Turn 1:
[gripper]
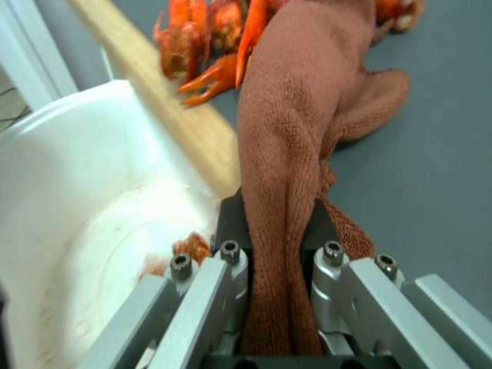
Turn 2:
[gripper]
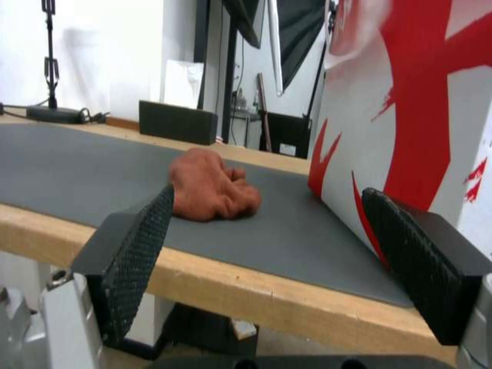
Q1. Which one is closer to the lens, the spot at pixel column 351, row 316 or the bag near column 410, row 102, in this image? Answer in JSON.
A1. {"estimate": "spot at pixel column 351, row 316"}

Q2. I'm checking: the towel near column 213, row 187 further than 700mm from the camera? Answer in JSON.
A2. {"estimate": false}

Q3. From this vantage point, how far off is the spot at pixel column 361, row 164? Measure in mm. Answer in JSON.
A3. {"estimate_mm": 280}

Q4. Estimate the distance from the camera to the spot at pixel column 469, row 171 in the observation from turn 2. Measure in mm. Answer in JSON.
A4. {"estimate_mm": 167}

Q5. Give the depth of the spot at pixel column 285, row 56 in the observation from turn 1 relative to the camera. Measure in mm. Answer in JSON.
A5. {"estimate_mm": 122}

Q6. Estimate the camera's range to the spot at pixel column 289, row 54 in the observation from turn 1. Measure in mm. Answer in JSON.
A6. {"estimate_mm": 123}

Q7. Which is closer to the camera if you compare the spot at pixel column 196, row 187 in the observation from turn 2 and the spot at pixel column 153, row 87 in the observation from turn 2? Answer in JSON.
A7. {"estimate": "spot at pixel column 196, row 187 in the observation from turn 2"}

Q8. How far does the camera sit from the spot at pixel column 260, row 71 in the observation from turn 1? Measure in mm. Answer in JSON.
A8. {"estimate_mm": 121}

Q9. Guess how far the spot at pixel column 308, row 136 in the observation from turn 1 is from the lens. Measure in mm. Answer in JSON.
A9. {"estimate_mm": 110}

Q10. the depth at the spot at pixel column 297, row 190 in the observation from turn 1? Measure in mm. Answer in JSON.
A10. {"estimate_mm": 103}

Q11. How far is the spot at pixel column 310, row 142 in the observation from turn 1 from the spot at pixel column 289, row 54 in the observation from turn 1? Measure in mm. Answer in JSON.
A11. {"estimate_mm": 38}

